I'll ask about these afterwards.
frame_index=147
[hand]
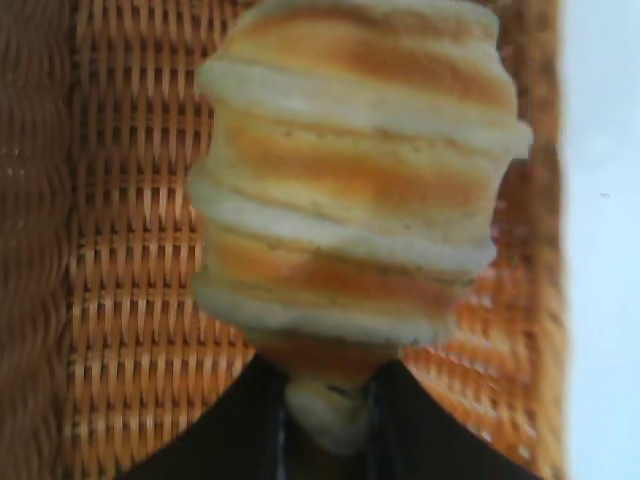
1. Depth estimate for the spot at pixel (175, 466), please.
0.065 m or so.
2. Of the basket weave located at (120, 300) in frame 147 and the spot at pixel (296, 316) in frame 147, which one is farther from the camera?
The basket weave located at (120, 300) in frame 147, I'd say.
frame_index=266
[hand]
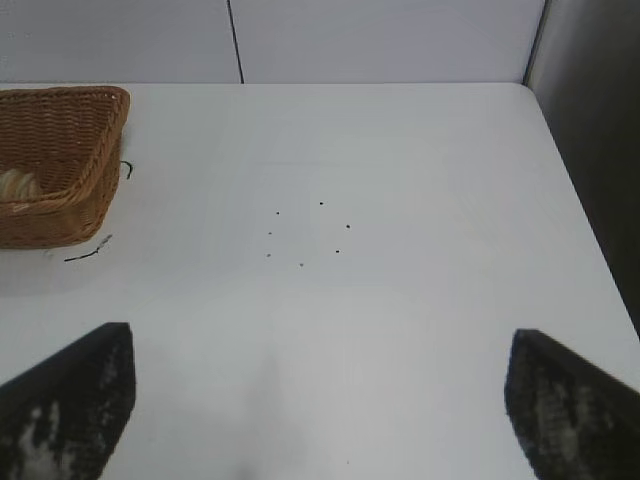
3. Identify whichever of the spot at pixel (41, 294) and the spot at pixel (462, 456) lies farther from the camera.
The spot at pixel (41, 294) is farther.
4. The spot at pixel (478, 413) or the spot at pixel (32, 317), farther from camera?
The spot at pixel (32, 317) lies farther out.
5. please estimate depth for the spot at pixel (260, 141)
Somewhere near 0.616 m.
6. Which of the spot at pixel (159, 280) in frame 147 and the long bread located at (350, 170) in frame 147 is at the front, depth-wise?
The long bread located at (350, 170) in frame 147 is closest.
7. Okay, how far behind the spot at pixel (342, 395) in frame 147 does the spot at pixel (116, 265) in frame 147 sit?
0.079 m, approximately.
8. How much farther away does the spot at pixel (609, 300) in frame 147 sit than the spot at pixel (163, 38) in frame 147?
Depth difference is 0.088 m.
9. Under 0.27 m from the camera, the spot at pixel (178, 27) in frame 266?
No.
